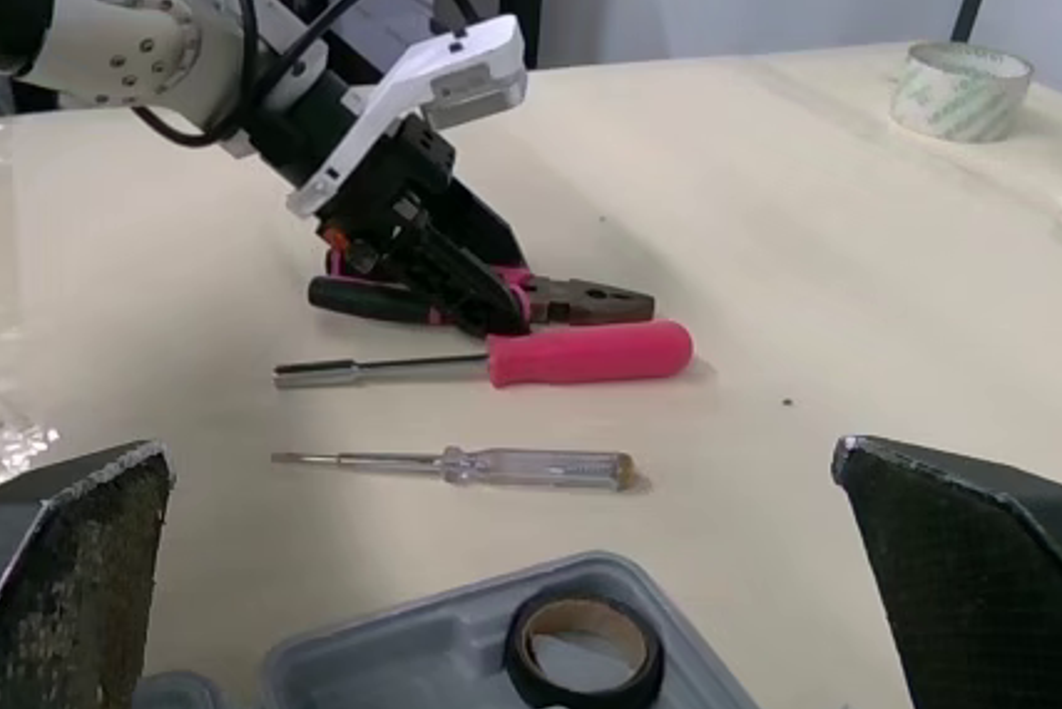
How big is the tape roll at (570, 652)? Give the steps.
True size ≈ 4.4 cm
Opposite edges: (510, 630), (660, 686)
Size in the image = √((660 - 510)² + (686 - 630)²) = 160 px
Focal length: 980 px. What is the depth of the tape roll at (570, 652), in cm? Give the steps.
Depth = focal length · true size / size in the image = 980 · 4.4 / 160 = 26.9 cm
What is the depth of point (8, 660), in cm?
6.4
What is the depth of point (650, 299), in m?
0.437
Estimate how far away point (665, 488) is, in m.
0.357
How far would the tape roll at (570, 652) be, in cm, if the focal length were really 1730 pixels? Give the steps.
Depth = focal length · true size / size in the image = 1730 · 4.4 / 160 = 47.6 cm
